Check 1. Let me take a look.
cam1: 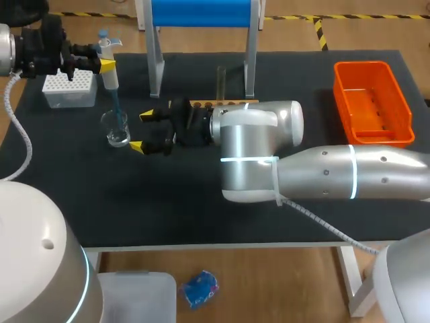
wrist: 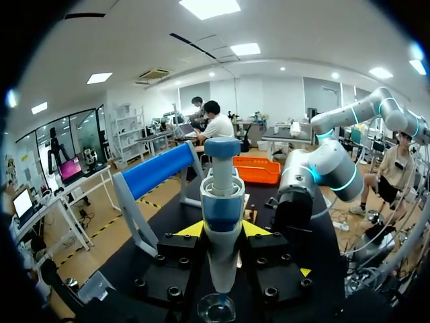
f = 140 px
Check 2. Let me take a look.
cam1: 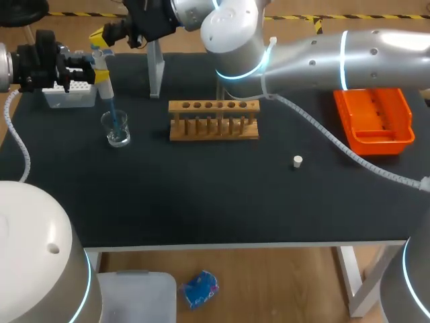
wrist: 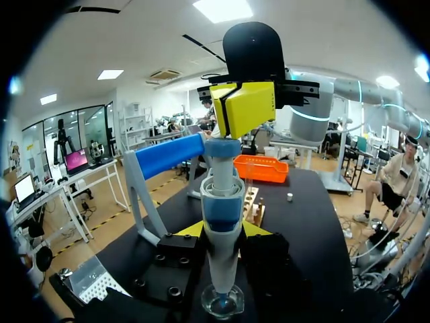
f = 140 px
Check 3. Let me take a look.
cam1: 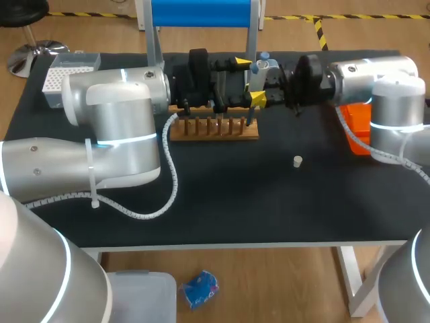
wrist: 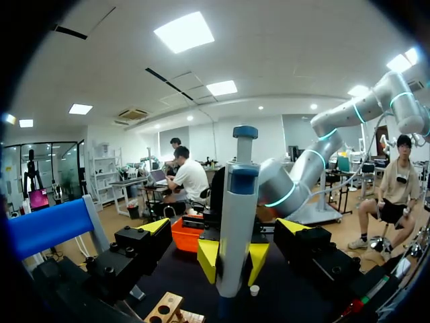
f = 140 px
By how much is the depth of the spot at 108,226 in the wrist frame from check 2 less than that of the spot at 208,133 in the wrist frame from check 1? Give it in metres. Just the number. 0.83
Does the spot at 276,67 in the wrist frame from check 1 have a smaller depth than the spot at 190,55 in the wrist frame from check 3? no
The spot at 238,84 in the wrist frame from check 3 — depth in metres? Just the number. 2.72
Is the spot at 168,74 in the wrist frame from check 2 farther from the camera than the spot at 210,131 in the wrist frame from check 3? no
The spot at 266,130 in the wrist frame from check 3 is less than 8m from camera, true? yes
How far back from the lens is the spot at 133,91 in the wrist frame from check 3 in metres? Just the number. 2.24
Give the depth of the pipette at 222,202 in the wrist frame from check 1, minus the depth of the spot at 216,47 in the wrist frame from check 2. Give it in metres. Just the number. -2.02
